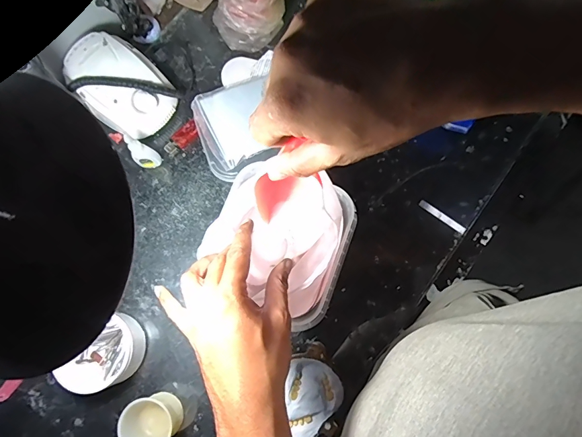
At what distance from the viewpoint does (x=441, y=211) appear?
0.556 meters

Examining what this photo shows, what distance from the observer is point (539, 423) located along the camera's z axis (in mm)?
184

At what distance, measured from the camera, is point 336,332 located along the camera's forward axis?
0.517 metres

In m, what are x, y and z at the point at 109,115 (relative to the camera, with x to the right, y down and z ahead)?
(-0.252, -0.143, 0.545)

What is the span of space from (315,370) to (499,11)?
0.416m

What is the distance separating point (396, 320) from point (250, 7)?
1.554 feet

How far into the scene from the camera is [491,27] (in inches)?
7.15

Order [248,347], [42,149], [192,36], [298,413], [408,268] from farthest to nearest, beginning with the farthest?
[192,36]
[408,268]
[298,413]
[248,347]
[42,149]

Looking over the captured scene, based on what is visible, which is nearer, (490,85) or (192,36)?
(490,85)

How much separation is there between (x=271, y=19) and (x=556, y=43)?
48.7 cm

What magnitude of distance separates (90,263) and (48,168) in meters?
0.046

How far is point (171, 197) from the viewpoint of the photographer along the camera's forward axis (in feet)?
1.861

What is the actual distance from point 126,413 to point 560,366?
0.442m

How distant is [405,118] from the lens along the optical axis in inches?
7.33

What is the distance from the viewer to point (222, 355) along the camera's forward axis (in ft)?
0.955

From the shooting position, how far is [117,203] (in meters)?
0.188

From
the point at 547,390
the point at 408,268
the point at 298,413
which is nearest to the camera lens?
the point at 547,390

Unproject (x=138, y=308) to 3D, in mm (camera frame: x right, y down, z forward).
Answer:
(-204, 120, 526)

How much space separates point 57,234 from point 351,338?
0.416 meters

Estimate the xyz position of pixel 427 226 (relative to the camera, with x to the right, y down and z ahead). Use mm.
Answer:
(192, 12, 552)

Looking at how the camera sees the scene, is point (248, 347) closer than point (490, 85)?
No

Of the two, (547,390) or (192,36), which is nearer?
(547,390)

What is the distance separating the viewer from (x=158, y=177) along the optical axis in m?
0.577
